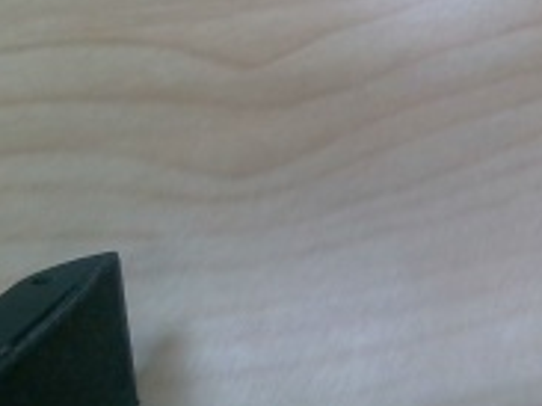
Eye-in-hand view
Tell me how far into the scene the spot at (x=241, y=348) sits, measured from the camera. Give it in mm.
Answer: 100 mm or so.
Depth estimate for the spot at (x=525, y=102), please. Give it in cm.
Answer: I'd estimate 11.5 cm.
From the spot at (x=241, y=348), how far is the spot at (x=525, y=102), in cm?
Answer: Around 6.8 cm, point to point.
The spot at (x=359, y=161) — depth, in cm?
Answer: 11.4 cm or so.
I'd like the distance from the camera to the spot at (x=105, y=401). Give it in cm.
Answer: Roughly 8.1 cm from the viewpoint.
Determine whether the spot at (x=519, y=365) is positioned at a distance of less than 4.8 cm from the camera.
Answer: No
